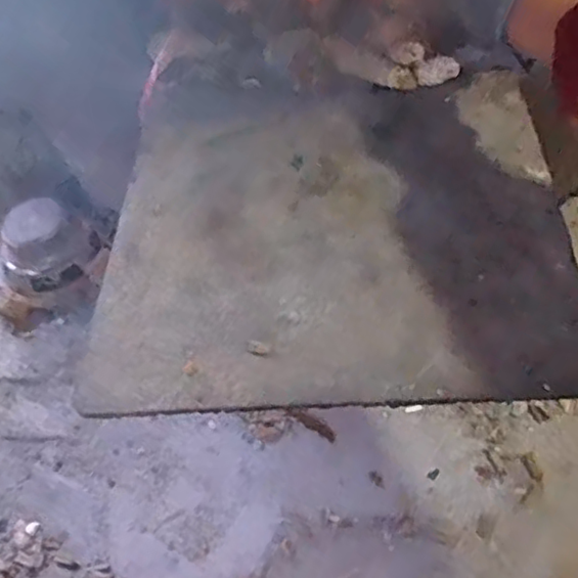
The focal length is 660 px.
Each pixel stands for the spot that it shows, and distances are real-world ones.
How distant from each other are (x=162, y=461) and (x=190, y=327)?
37.8 cm

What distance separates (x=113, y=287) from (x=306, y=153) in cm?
19.3

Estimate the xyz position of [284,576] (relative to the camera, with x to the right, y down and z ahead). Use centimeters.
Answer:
(-0.2, 30.0, 70.9)

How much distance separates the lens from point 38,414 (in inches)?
32.49

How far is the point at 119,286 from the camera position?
48.6 cm

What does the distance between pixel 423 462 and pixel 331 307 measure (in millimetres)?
362

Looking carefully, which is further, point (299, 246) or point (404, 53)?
point (404, 53)

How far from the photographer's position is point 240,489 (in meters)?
0.756

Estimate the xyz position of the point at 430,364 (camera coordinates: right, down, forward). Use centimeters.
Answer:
(9.2, 4.8, 42.2)

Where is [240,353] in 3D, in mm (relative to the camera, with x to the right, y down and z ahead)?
(-31, 41, 439)

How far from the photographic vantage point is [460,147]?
0.542m

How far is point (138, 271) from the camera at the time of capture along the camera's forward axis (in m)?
0.491

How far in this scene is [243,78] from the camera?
2.082ft

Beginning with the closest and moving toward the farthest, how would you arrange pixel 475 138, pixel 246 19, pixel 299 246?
pixel 299 246, pixel 475 138, pixel 246 19

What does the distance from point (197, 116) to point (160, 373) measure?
0.267m

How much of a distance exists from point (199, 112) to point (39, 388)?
1.402ft

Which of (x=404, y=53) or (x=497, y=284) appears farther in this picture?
(x=404, y=53)

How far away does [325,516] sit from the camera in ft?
2.403

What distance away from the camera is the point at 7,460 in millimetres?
806

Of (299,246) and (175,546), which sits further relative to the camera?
(175,546)

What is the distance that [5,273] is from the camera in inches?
34.60

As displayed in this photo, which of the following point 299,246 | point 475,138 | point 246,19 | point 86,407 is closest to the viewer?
point 86,407

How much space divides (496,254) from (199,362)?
22.3cm
